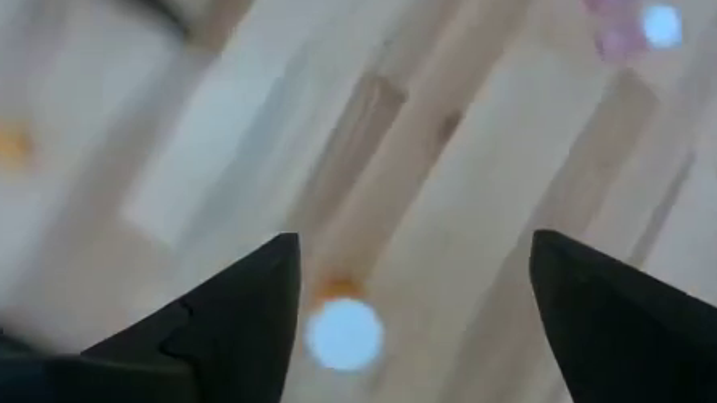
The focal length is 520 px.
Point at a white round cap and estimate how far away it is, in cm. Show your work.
Position in the image: (661, 16)
Edge pixels: (663, 5), (663, 47)
Size in the image = 47 - 5 = 42 px
Real size ≈ 2.8 cm
Distance from the camera = focal length × real size / size in the image = 520 × 2.8 / 42 = 34.7 cm
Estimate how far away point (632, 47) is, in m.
0.415
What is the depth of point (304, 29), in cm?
37.6
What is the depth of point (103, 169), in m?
0.356
